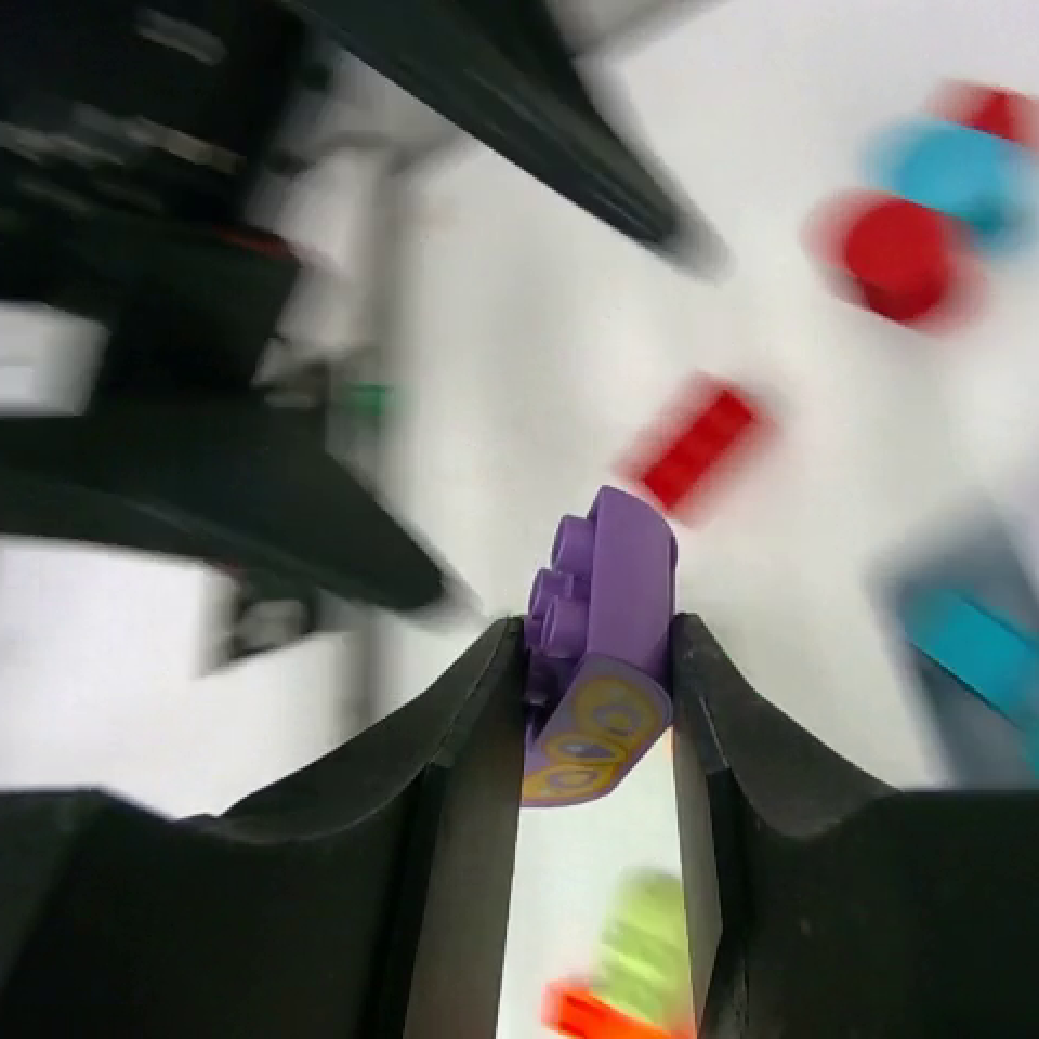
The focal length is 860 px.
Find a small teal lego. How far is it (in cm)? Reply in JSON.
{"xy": [1001, 661], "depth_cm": 24.3}
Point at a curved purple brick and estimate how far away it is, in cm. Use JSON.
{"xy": [600, 607], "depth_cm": 12.8}
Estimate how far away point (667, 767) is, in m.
0.36
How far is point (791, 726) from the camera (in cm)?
9.5
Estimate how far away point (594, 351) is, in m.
0.46
